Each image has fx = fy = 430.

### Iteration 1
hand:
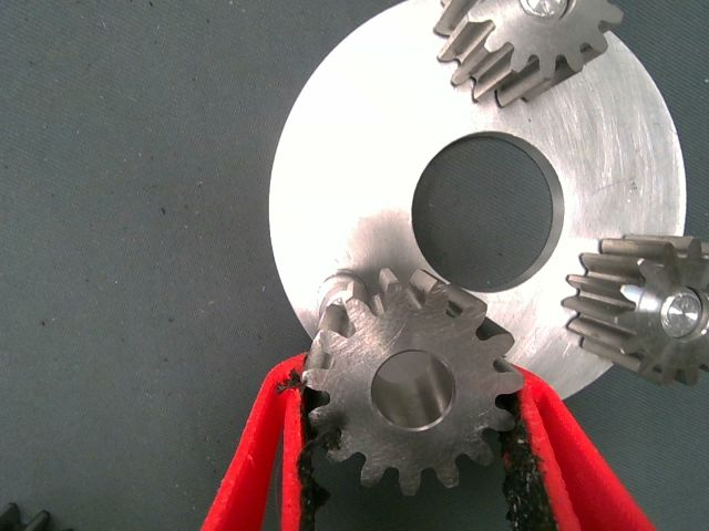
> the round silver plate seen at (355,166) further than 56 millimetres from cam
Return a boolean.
true

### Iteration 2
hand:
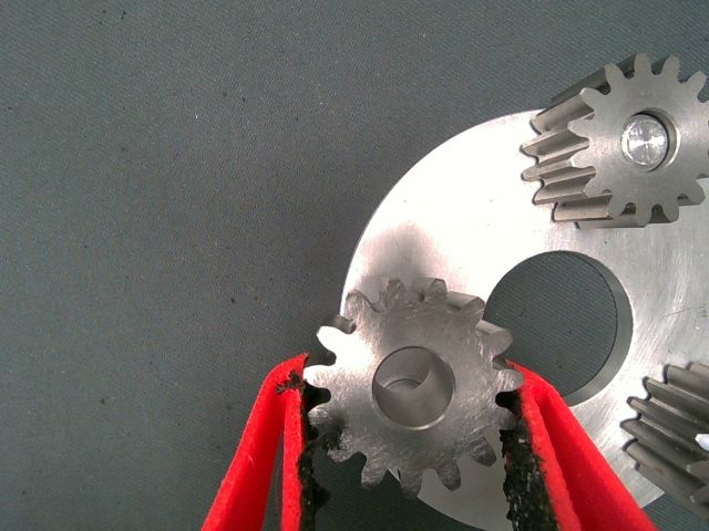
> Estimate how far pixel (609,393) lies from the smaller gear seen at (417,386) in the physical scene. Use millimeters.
Somewhere around 89 millimetres.
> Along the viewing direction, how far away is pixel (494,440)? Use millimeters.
Looks like 86 millimetres.
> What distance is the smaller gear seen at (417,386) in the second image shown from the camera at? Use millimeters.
I'd estimate 93 millimetres.
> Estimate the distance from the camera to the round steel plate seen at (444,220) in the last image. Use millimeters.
136 millimetres from the camera.
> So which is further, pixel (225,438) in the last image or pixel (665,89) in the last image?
The more distant is pixel (225,438) in the last image.
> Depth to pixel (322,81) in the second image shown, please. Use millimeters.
I'd say 136 millimetres.
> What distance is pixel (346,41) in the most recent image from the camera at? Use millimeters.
I'd estimate 136 millimetres.
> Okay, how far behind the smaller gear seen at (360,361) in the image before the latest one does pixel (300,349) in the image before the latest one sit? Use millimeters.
I'd say 65 millimetres.
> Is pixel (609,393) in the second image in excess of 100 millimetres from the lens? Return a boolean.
true
